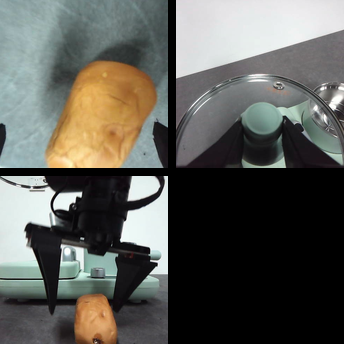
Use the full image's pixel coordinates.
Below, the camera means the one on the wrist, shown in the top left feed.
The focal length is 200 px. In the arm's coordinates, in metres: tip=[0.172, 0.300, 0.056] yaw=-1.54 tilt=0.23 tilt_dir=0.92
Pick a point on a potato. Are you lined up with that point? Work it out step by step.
Potato: pixel (102, 126)
Going straight down, the gripper lands at: (80, 129)
Error right in the picture ≈ 0.013 m
Error up in the picture ≈ 0.009 m
Picture right, in the arm's axes = (cos(yaw), sin(yaw)) = (cos(-1.54), sin(-1.54)) = (0.031, -1.000)
Picture up, in the arm's axes = (-sin(yaw), cos(yaw)) = (1.000, 0.031)
Move = error right * picture right + error up * picture up = 0.013 * (0.031, -1.000) + 0.009 * (1.000, 0.031) = (0.009, -0.013) m
Target = tip + move = (0.172, 0.300) + (0.009, -0.013) = (0.181, 0.287) m
Length of the move = sqrt(0.009^2 + (-0.013)^2) = 0.016 m
Lined up (within 0.02 m)? 0.016 < 0.02, so yes
